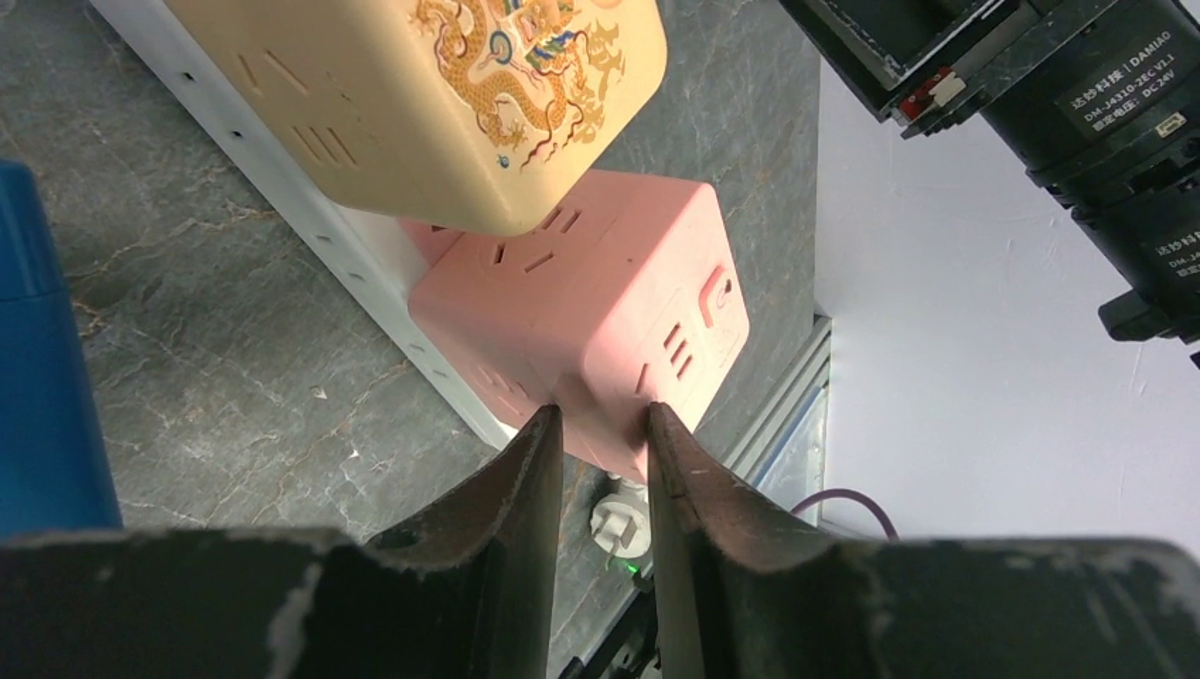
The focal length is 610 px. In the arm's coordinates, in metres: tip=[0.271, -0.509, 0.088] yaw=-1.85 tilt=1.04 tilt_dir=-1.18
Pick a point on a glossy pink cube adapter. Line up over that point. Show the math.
Glossy pink cube adapter: pixel (580, 314)
Where the gripper would land: (512, 389)
Gap right in the picture ~ -0.010 m (measured parallel to the ground, though from here the point appears right of the landing spot)
Gap up in the picture ~ 0.029 m
Picture right, in the arm's axes = (cos(yaw), sin(yaw)) = (cos(-1.85), sin(-1.85)) = (-0.276, -0.961)
Picture up, in the arm's axes = (-sin(yaw), cos(yaw)) = (0.961, -0.276)
Move = gap right * picture right + gap up * picture up = -0.010 * (-0.276, -0.961) + 0.029 * (0.961, -0.276) = (0.031, 0.002) m
Target = tip + move = (0.271, -0.509) + (0.031, 0.002) = (0.302, -0.507) m
Length of the move = sqrt(0.031**2 + 0.002**2) = 0.031 m
Lined up to begin with (within 0.02 m)? 0.031 >= 0.02, so no
